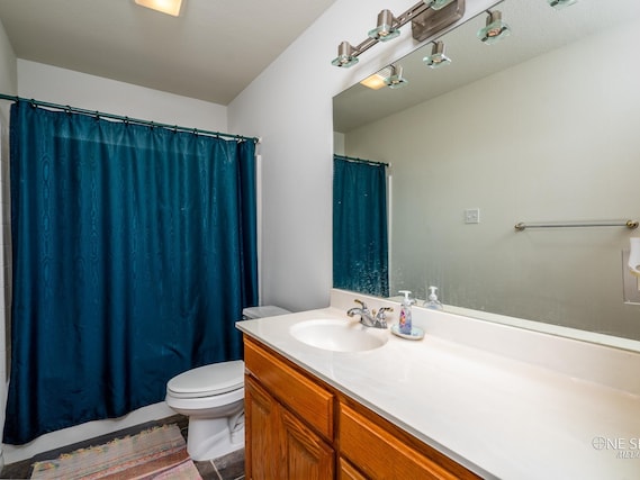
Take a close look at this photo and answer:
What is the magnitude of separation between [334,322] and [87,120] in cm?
188

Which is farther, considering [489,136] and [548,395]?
[489,136]

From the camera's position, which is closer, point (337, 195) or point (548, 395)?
point (548, 395)

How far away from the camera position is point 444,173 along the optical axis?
126cm

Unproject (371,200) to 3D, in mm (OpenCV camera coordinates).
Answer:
(263, -199, 1579)

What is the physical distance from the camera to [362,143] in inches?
62.9

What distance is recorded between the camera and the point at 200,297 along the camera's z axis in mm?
2228

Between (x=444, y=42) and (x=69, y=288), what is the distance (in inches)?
90.7

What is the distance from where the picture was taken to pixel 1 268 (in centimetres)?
173

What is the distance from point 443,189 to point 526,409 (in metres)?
0.81

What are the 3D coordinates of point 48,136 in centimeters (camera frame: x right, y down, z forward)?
(-153, -58, 178)

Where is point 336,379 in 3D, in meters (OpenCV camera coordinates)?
(0.05, 0.39, 0.87)

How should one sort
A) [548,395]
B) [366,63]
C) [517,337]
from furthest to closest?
[366,63]
[517,337]
[548,395]

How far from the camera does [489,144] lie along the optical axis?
1.10 meters

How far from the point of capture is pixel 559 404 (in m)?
0.72

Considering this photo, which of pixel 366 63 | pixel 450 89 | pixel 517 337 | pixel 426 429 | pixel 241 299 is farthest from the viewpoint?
pixel 241 299

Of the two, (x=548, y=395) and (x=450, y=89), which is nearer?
(x=548, y=395)

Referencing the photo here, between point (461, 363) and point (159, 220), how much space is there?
1.97 meters

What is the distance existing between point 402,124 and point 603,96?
0.72 m

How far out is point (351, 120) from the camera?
1.62 metres

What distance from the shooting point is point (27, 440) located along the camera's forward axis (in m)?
1.73

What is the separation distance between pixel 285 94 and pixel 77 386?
221 centimetres

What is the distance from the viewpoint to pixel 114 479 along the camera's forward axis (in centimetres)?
161
